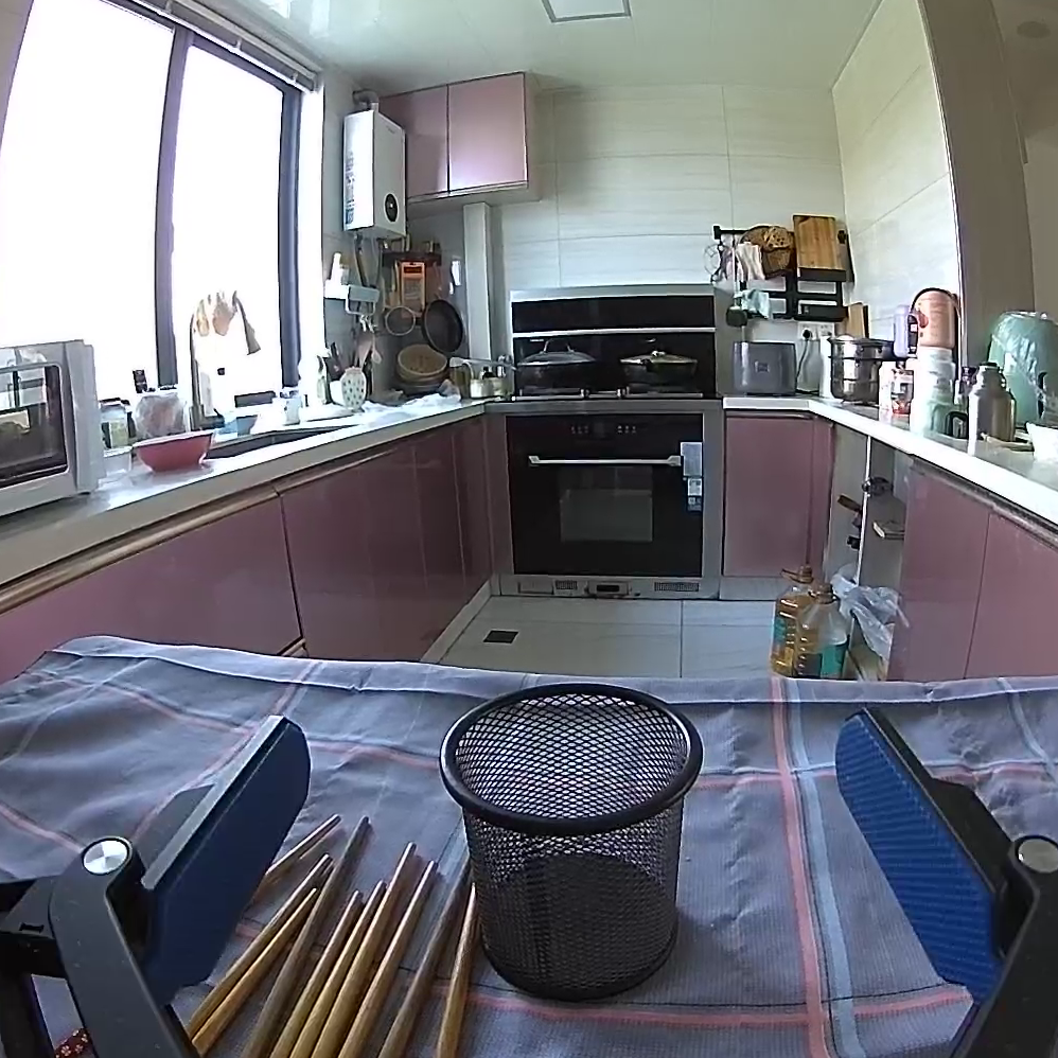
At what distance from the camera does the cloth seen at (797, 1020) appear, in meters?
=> 0.18
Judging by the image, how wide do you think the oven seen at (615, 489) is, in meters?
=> 0.83
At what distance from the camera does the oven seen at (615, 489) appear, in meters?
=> 2.46
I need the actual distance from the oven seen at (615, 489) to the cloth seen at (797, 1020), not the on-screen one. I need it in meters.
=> 2.31
